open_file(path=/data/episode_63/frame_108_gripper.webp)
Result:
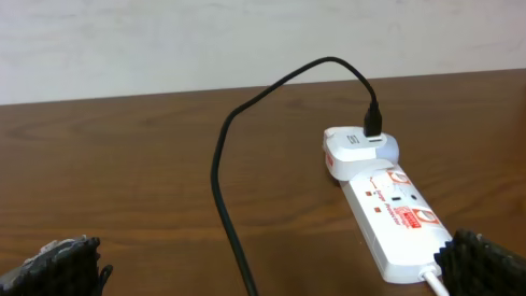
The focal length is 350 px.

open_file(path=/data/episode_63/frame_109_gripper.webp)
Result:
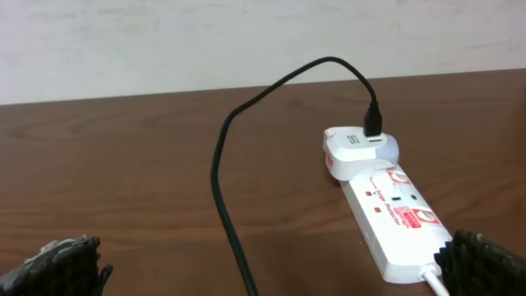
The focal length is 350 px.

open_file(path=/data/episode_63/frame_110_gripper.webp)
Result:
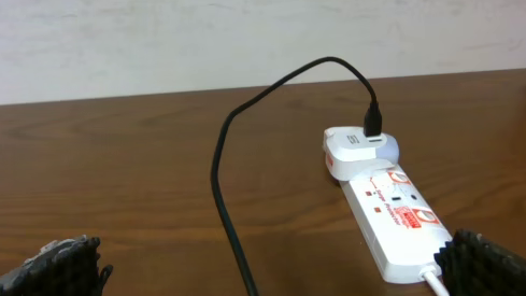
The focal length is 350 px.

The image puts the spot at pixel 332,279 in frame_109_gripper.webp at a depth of 0.280 m.
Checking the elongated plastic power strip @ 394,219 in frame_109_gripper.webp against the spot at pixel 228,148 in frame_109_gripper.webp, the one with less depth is the elongated plastic power strip @ 394,219 in frame_109_gripper.webp.
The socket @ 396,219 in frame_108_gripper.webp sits 0.298 m from the camera.
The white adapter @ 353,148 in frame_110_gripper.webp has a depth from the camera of 0.346 m.
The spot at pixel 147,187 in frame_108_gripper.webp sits 0.390 m from the camera.
